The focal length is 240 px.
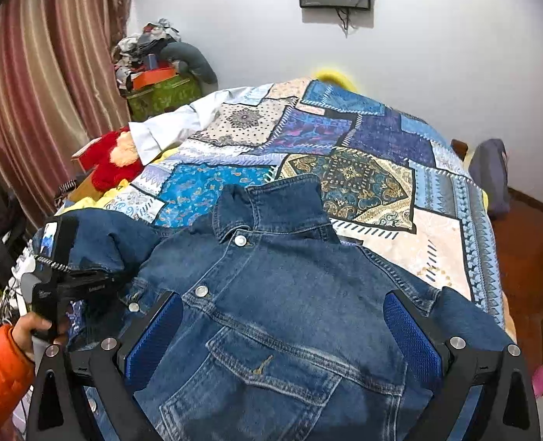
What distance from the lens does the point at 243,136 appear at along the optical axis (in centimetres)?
63.2

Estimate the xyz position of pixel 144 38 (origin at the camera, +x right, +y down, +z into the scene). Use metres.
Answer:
(-0.962, -1.338, 1.185)

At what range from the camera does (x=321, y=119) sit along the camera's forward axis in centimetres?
63.0

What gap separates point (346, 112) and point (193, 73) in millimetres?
1386

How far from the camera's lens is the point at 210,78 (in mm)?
1530

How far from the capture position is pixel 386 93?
3.887ft

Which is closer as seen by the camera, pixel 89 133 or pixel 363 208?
pixel 363 208

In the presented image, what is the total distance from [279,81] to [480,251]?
1.563 metres

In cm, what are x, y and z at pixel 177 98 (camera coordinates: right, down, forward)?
(-68.2, -87.2, 145.6)

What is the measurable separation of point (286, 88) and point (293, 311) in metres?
0.711

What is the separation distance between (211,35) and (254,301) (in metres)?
1.831

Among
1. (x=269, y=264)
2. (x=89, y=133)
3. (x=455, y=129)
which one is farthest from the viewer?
(x=89, y=133)

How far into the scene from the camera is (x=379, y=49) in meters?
1.001

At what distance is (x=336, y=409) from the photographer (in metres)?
0.154

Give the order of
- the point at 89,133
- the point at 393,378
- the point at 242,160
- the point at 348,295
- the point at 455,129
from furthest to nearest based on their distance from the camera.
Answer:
1. the point at 89,133
2. the point at 455,129
3. the point at 242,160
4. the point at 348,295
5. the point at 393,378

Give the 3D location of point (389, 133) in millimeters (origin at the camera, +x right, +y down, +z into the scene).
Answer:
(293, -221, 517)

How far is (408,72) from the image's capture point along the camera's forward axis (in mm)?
1019

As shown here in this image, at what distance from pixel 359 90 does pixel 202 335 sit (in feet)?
4.979

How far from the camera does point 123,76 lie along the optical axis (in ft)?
4.443

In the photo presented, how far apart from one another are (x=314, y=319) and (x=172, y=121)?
30.07 inches

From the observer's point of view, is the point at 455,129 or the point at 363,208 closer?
the point at 363,208

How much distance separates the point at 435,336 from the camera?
2.52 inches

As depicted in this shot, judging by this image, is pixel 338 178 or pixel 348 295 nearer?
pixel 348 295
